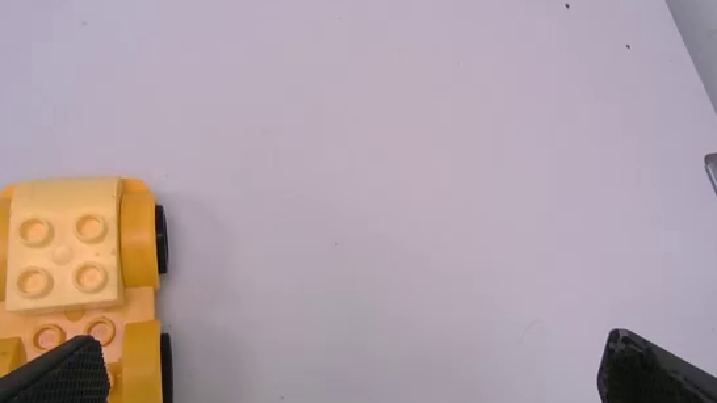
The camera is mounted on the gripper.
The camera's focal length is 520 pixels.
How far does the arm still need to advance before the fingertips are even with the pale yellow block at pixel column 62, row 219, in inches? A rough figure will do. ~3 inches.
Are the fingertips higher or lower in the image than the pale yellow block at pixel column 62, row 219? Lower.
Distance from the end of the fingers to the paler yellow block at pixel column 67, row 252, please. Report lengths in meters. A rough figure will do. ~0.11 meters.
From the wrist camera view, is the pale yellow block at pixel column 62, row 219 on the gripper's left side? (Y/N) Y.
